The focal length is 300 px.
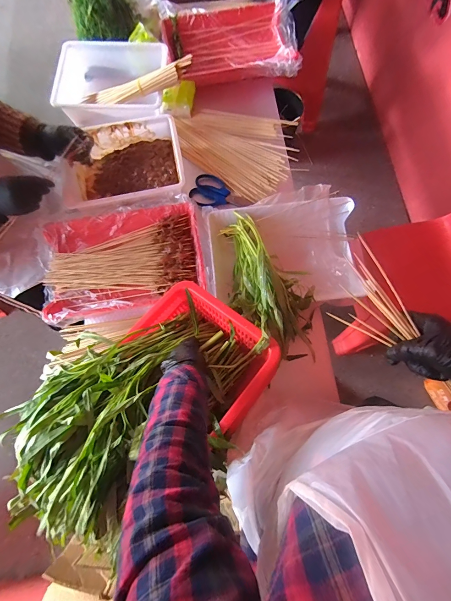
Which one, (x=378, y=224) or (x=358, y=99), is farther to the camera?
(x=358, y=99)

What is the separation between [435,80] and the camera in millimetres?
1161

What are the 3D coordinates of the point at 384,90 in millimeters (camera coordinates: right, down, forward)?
(774, -1023, 1460)

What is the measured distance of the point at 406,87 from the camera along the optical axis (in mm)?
1323

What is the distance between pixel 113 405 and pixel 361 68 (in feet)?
6.907

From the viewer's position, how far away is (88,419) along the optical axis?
506mm

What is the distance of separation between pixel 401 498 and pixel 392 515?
0.013 meters

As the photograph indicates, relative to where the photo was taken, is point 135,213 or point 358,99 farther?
point 358,99

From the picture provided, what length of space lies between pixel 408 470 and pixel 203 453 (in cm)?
22.7

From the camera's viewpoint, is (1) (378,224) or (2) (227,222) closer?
(2) (227,222)

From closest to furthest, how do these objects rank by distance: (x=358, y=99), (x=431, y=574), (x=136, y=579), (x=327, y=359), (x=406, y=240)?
(x=431, y=574)
(x=136, y=579)
(x=327, y=359)
(x=406, y=240)
(x=358, y=99)

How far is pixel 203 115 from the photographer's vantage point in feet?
2.993

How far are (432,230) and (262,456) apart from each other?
0.899m

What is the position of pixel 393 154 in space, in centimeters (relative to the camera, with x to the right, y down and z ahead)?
(81.9, -71.6, 146.8)

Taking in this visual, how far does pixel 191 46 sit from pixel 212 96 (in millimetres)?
162

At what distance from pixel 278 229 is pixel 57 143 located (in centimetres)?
62.3

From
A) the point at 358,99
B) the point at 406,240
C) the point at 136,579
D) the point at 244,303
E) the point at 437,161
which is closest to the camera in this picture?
the point at 136,579

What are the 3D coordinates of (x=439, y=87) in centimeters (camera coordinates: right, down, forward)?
(81.4, -81.2, 114.4)

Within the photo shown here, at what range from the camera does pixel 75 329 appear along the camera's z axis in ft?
2.450

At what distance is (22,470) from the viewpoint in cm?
45.6

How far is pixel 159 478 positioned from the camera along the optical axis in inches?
11.09

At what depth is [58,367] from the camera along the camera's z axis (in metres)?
0.572

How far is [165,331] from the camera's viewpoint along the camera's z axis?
623 mm
